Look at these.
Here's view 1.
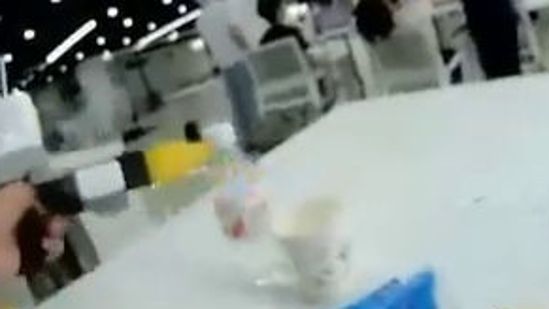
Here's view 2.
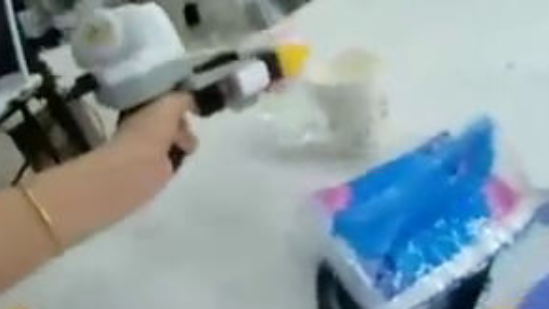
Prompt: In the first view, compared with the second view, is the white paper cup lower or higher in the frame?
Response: lower

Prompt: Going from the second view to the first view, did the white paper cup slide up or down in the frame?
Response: down

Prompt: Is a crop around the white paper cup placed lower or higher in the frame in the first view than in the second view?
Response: lower

